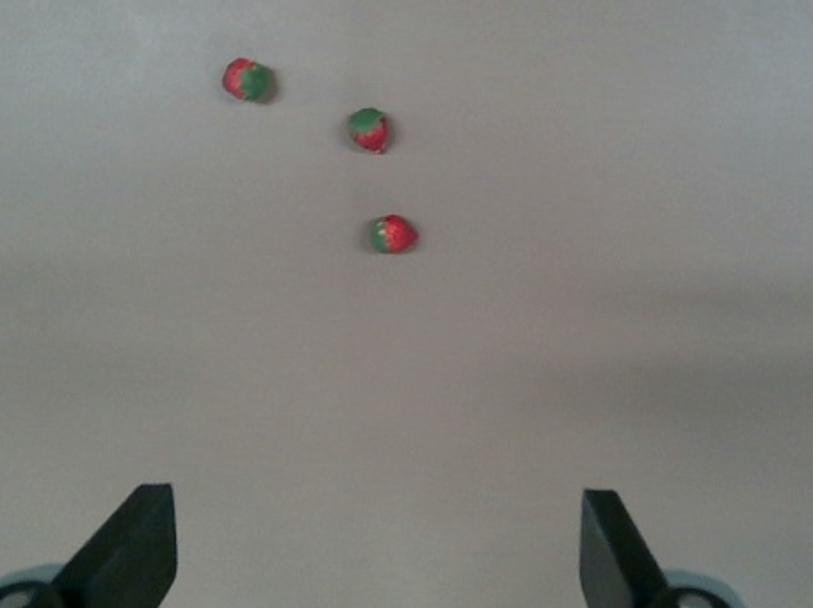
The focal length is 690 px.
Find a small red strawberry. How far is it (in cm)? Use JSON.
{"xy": [392, 232], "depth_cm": 55.5}
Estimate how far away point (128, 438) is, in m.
0.612
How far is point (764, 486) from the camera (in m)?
0.612
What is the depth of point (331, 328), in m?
0.591
